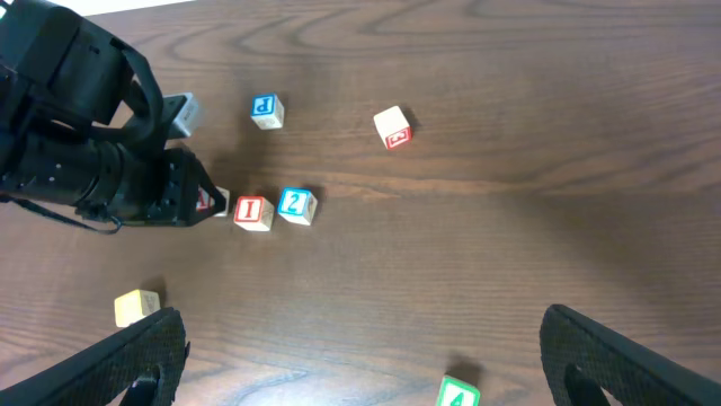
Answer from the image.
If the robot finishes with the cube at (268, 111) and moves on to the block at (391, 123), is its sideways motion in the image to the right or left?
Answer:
Right.
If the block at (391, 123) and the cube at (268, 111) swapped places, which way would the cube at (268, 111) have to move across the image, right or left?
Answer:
Right.
